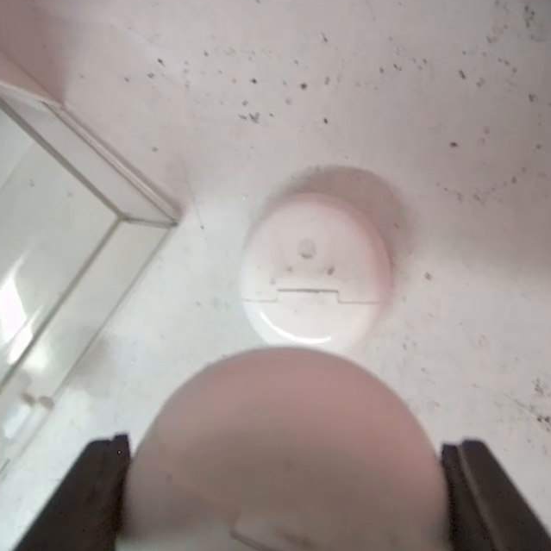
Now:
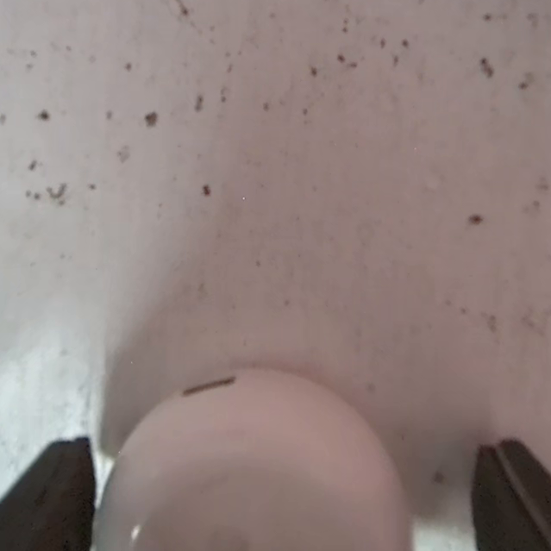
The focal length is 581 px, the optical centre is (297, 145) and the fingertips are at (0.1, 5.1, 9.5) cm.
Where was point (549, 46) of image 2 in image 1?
[491, 67]
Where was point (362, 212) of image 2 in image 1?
[399, 137]
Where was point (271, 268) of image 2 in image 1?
[352, 160]
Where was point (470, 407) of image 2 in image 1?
[447, 235]
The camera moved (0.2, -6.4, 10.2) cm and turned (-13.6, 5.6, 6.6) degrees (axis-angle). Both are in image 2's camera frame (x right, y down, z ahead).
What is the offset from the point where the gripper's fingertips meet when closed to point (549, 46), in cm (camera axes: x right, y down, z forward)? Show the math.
Same point in image 1: (491, 67)
Lens distortion: small
Corrected for the turn = (491, 67) rotated by (13.6, -5.6, -6.6) degrees = (422, -96)
Shift in y = -96 - 46 = -142 px
Pixels from centre = -96 - 145 = -241 px
Depth = (focal length * move down - pixels from centre * move ahead) / shift = (581 * (-6.4) - (-241) * 10.2) / (-142) = (-3718.4 - (-2458.2)) / (-142) = -1260.2 / (-142) = 8.9 cm
Right of the camera = (x - centre x) * depth / focal length = (549 - 297) * 8.9 / 581 = 3.9 cm
Down from the camera = (y - centre y) * depth / focal length = (46 - 145) * 8.9 / 581 = -1.5 cm
From the fingertips = (right, down, depth) - fingertips = (3.9, -1.5, 8.9) - (0.1, 5.1, 9.5) = (3.8, -6.6, -0.6) cm
Between the fingers? no
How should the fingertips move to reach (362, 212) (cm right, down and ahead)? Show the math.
Same point in image 1: (399, 137)
Lens distortion: small
Corrected for the turn = (399, 137) rotated by (13.6, -5.6, -6.6) degrees = (334, -12)
Shift in y = -12 - 212 = -224 px
Pixels from centre = -12 - 145 = -157 px
Depth = (focal length * move down - pixels from centre * move ahead) / shift = (581 * (-6.4) - (-157) * 10.2) / (-224) = (-3718.4 - (-1601.4)) / (-224) = -2117 / (-224) = 9.5 cm
Right of the camera = (x - centre x) * depth / focal length = (362 - 297) * 9.5 / 581 = 1.1 cm
Down from the camera = (y - centre y) * depth / focal length = (212 - 145) * 9.5 / 581 = 1.1 cm
From the fingertips = (right, down, depth) - fingertips = (1.1, 1.1, 9.5) - (0.1, 5.1, 9.5) = (1.0, -4.0, 0.0) cm
Between the fingers? no
